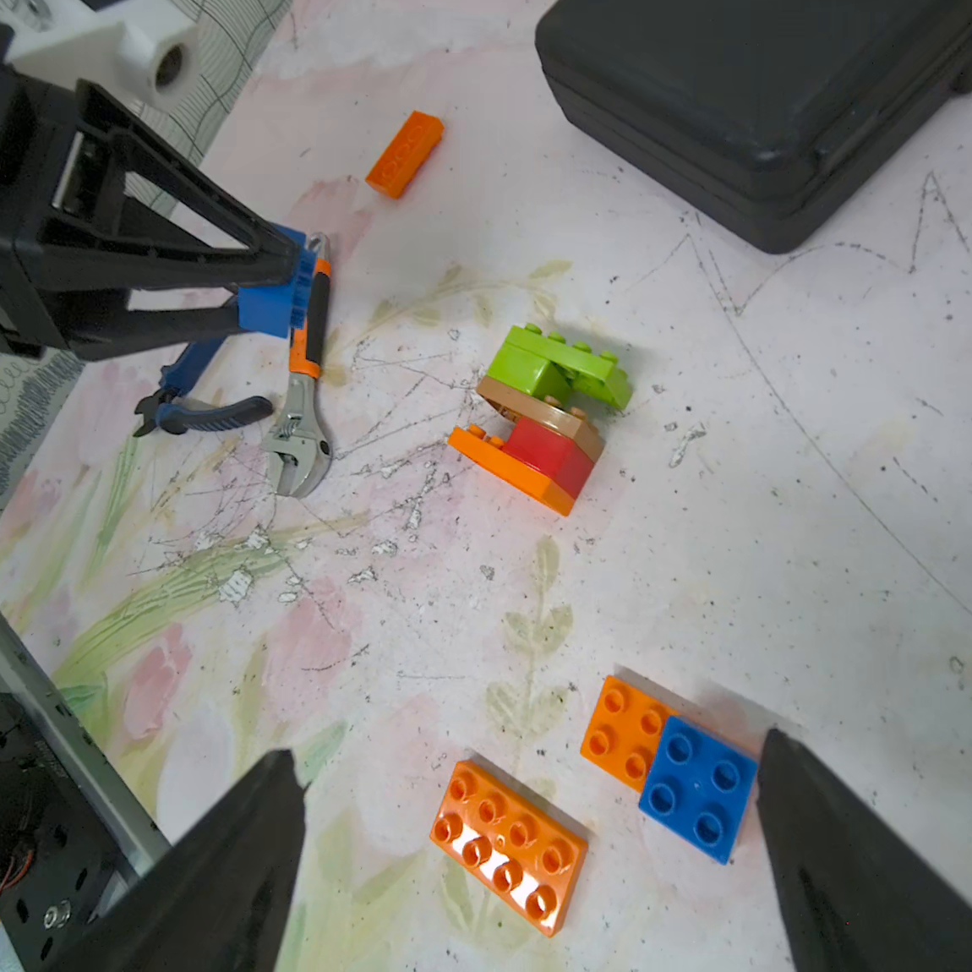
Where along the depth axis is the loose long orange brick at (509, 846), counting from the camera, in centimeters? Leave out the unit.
23.2

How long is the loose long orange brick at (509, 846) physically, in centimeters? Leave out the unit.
6.4

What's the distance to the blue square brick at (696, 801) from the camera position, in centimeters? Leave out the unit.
19.2

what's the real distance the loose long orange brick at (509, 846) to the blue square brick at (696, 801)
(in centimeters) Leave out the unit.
8.6

